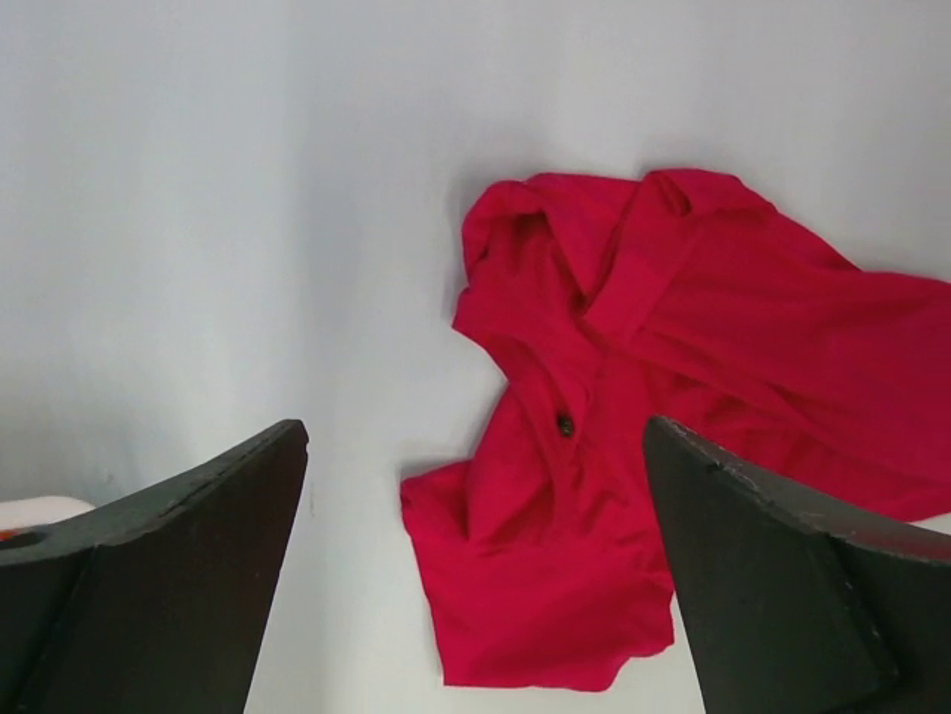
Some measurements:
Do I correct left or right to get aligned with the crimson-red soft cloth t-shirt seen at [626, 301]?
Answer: The answer is right.
